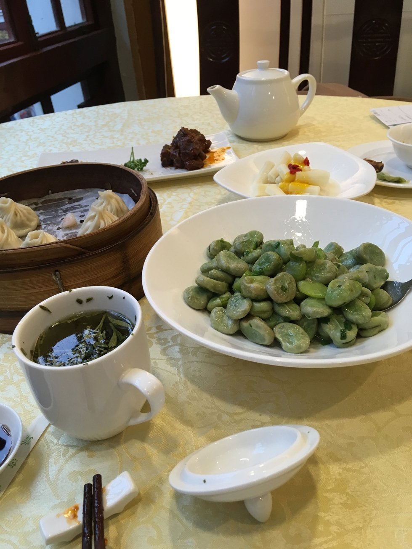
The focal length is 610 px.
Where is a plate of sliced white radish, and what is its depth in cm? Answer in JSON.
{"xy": [299, 172], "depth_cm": 70.3}
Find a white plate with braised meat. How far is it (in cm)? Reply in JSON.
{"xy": [153, 158], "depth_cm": 85.1}
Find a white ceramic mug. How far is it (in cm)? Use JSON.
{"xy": [95, 379], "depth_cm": 44.2}
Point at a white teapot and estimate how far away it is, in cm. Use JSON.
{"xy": [263, 102], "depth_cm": 85.9}
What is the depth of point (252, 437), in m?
0.440
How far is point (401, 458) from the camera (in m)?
0.455
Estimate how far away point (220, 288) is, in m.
0.524
